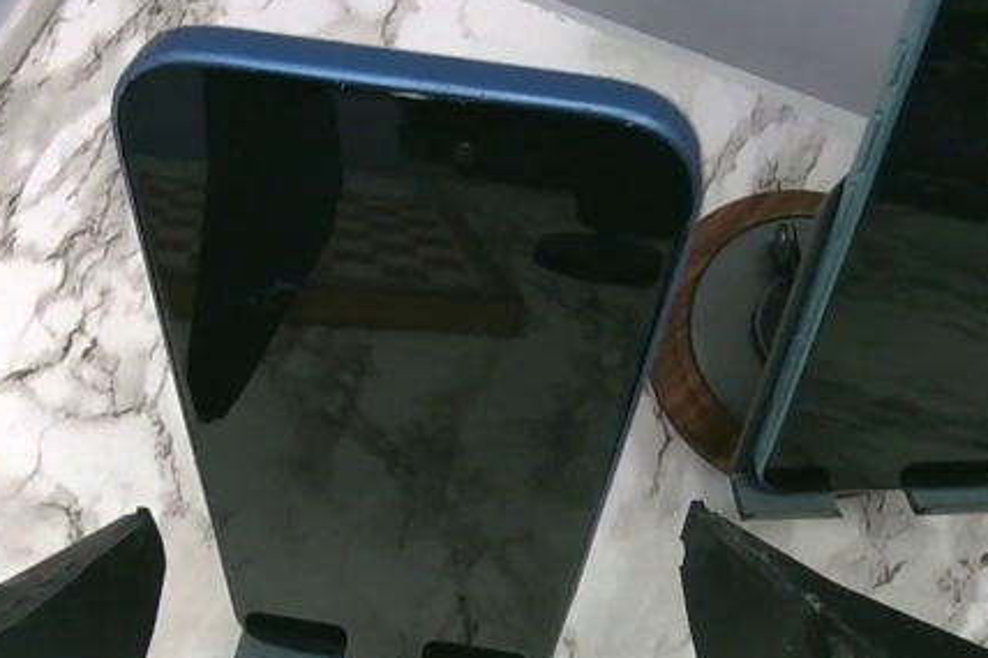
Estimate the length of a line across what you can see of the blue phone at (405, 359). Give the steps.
Physical size ≈ 6.9 cm
Endpoints: (165, 326), (638, 391)
Size in pixels = √((638 − 165)² + (391 − 326)²) = 477 px
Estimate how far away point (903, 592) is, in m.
0.249
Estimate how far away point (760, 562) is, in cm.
11.9
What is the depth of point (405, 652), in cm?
21.0
